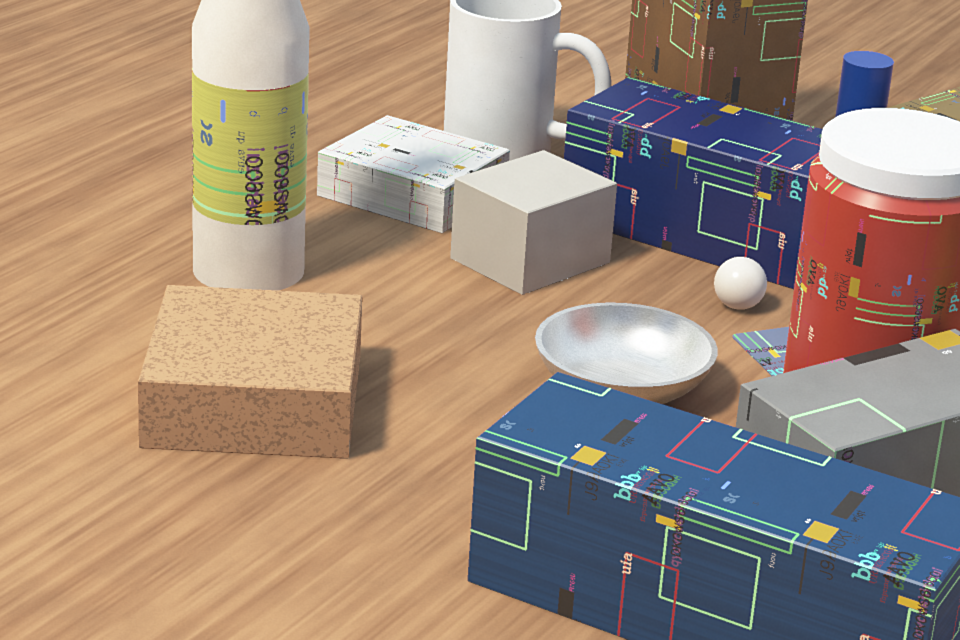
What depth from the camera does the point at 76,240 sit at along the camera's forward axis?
1231mm

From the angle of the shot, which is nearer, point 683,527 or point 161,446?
point 683,527

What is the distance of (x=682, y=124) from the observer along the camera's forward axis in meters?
1.252

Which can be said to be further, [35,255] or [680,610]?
[35,255]

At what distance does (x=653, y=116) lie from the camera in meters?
1.261

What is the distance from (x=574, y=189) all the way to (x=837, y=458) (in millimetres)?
328

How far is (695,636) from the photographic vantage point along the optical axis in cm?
89.8

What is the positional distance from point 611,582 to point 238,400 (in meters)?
0.210

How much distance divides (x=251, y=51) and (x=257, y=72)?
0.012 m

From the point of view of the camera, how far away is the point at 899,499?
89.0 cm

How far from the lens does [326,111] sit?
4.670 feet

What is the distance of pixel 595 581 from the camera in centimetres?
91.3

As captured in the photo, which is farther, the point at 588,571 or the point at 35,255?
the point at 35,255

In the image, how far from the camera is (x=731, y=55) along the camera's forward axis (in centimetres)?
129.6

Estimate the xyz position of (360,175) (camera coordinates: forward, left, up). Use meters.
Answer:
(1.280, 0.068, 0.083)

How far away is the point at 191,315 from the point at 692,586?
0.312 metres

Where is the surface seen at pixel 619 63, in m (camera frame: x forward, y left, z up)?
(1.533, -0.096, 0.176)
